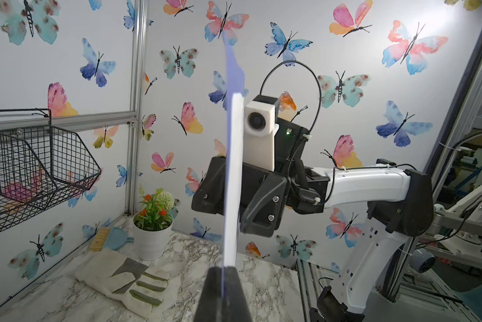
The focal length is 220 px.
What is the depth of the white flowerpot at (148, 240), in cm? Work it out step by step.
Physical span ≈ 10.5 cm
Endpoints: (134, 240), (167, 242)
Span in the image = sqrt((167 - 134)^2 + (242 - 240)^2) = 33 px
Depth = focal length * physical span / span in the image = 220 * 10.5 / 33 = 70.0 cm
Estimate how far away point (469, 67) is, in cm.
60.8
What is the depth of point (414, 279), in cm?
87.1
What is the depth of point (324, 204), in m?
0.352
